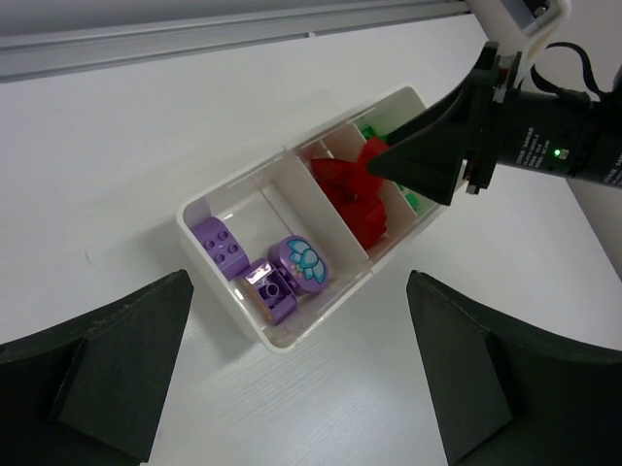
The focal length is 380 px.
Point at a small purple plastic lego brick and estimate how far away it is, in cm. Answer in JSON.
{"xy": [277, 300], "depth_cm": 38.1}
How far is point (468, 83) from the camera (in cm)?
25.2
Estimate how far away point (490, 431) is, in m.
0.082
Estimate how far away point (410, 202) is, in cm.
46.0
